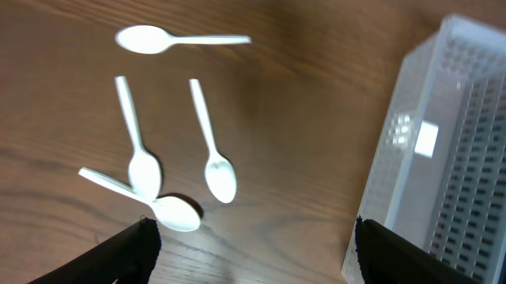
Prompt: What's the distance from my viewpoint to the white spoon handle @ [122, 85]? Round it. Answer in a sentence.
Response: The white spoon handle @ [122, 85] sits about 34 centimeters away.

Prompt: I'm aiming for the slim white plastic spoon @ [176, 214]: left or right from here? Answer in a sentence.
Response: Pretty sure it's left.

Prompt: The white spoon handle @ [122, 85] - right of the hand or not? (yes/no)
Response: no

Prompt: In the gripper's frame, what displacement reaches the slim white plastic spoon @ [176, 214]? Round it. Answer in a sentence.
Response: Using the gripper's own axes, the move from the fingertips to the slim white plastic spoon @ [176, 214] is 10 centimeters to the left, 15 centimeters down and 18 centimeters forward.

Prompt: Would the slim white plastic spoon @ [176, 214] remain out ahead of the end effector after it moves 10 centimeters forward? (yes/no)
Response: yes

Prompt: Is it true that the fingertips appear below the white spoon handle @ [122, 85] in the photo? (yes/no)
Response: Yes.

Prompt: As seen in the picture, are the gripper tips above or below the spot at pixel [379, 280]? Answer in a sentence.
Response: The gripper tips appear above the spot at pixel [379, 280] in the picture.

